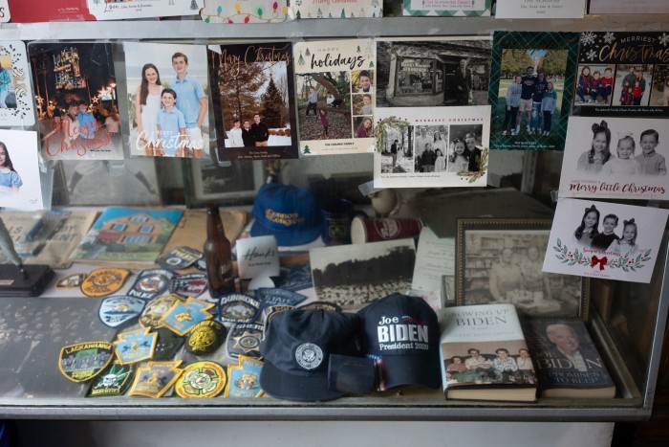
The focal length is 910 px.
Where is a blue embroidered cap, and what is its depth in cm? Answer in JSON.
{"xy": [286, 214], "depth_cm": 207.3}
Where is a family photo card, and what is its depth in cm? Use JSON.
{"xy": [253, 100], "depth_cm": 159.2}
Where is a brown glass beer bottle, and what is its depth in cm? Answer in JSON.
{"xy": [217, 255], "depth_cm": 196.2}
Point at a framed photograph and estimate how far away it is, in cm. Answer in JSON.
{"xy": [514, 269], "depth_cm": 181.9}
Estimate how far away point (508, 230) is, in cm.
180.8
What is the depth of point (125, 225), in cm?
213.8
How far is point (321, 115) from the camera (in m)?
1.60
